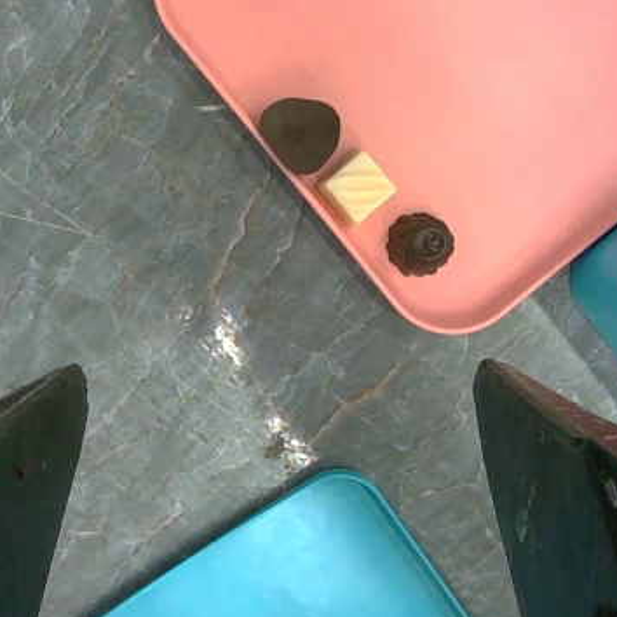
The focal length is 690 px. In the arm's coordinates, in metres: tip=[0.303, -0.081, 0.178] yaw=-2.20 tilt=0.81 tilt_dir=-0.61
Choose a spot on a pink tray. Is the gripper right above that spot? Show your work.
Pink tray: pixel (492, 25)
Spot straight below the gripper: (290, 308)
Gap right in the image ≈ 0.090 m
Gap up in the image ≈ 0.126 m
Image right, in the arm's axes = (cos(yaw), sin(yaw)) = (cos(-2.20), sin(-2.20)) = (-0.589, -0.808)
Image up, in the arm's axes = (-sin(yaw), cos(yaw)) = (0.808, -0.589)
Move = gap right × image right + gap up × image up = 0.090 × (-0.589, -0.808) + 0.126 × (0.808, -0.589) = (0.049, -0.147) m
New position = tip + move = (0.303, -0.081) + (0.049, -0.147) = (0.352, -0.228) m
Distance to move = √(0.049² + (-0.147)²) = 0.155 m
Lined up (within 0.02 m)? 0.155 ≥ 0.02, so no
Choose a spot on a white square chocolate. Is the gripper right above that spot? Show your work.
White square chocolate: pixel (359, 187)
Spot straight below the gripper: (290, 308)
Gap right in the image ≈ 0.031 m
Gap up in the image ≈ 0.053 m
Image right, in the arm's axes = (cos(yaw), sin(yaw)) = (cos(-2.20), sin(-2.20)) = (-0.589, -0.808)
Image up, in the arm's axes = (-sin(yaw), cos(yaw)) = (0.808, -0.589)
Move = gap right × image right + gap up × image up = 0.031 × (-0.589, -0.808) + 0.053 × (0.808, -0.589) = (0.025, -0.056) m
New position = tip + move = (0.303, -0.081) + (0.025, -0.056) = (0.328, -0.137) m
Distance to move = √(0.025² + (-0.056)²) = 0.061 m
Lined up (within 0.02 m)? 0.061 ≥ 0.02, so no
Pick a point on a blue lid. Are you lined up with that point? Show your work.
Blue lid: pixel (318, 605)
Spot straight below the gripper: (290, 308)
Gap right in the image ≈ 0.014 m
Gap up in the image ≈ -0.145 m
Image right, in the arm's axes = (cos(yaw), sin(yaw)) = (cos(-2.20), sin(-2.20)) = (-0.589, -0.808)
Image up, in the arm's axes = (-sin(yaw), cos(yaw)) = (0.808, -0.589)
Move = gap right × image right + gap up × image up = 0.014 × (-0.589, -0.808) + (-0.145) × (0.808, -0.589) = (-0.125, 0.074) m
New position = tip + move = (0.303, -0.081) + (-0.125, 0.074) = (0.178, -0.007) m
Distance to move = √((-0.125)² + 0.074²) = 0.145 m
Lined up (within 0.02 m)? 0.145 ≥ 0.02, so no
